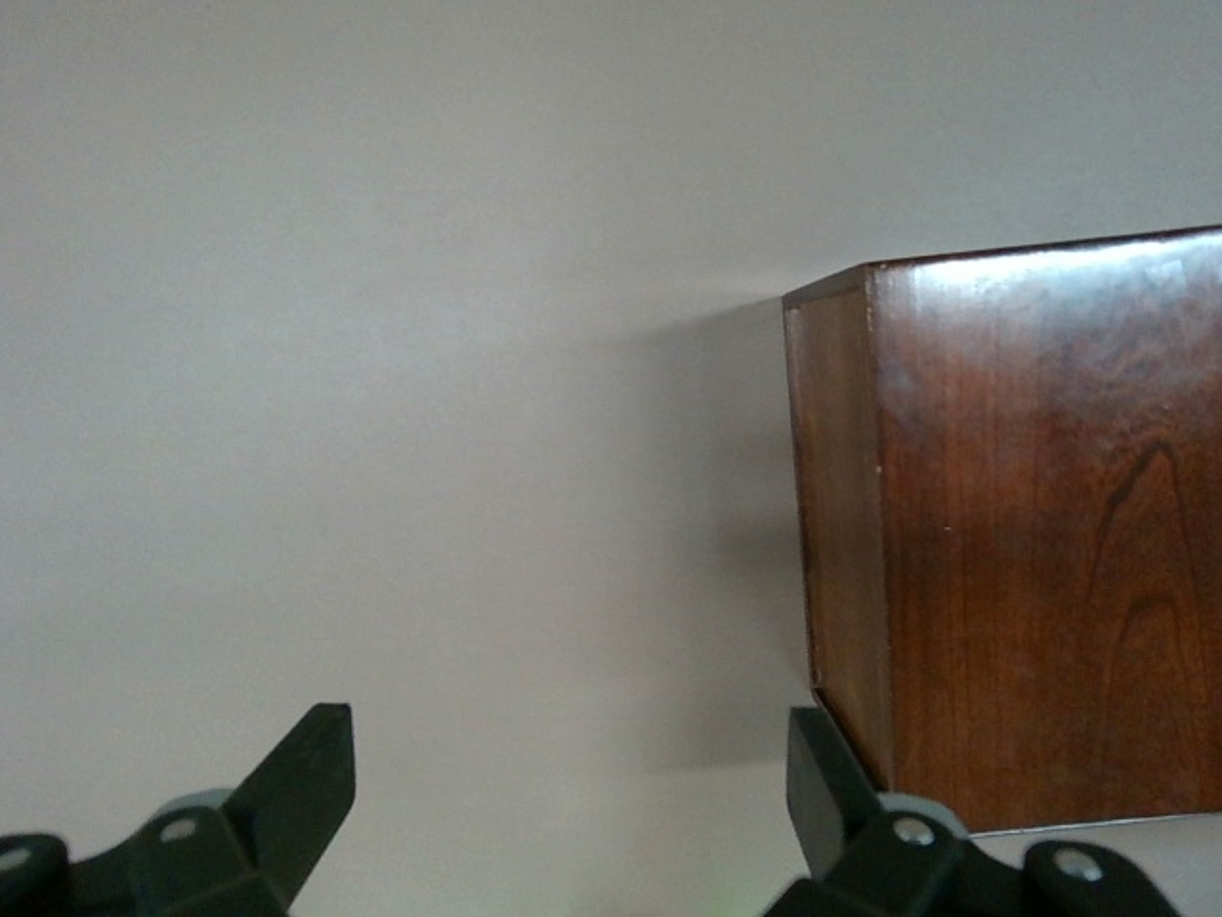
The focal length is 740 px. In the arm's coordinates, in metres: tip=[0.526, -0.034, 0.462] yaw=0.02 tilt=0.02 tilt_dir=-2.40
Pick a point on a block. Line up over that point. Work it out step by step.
Block: at (1007, 411)
Spot straight below the gripper: (613, 484)
Gap right in the picture ≈ 0.224 m
Gap up in the picture ≈ 0.064 m
Picture right, in the arm's axes = (cos(yaw), sin(yaw)) = (cos(0.02), sin(0.02)) = (1.000, 0.020)
Picture up, in the arm's axes = (-sin(yaw), cos(yaw)) = (-0.020, 1.000)
Move = gap right · picture right + gap up · picture up = 0.224 · (1.000, 0.020) + 0.064 · (-0.020, 1.000) = (0.223, 0.068) m
New position = tip + move = (0.526, -0.034) + (0.223, 0.068) = (0.749, 0.034) m
Length of the move = √(0.223² + 0.068²) = 0.233 m
Lined up before the move (within 0.02 m)? 0.233 ≥ 0.02, so no
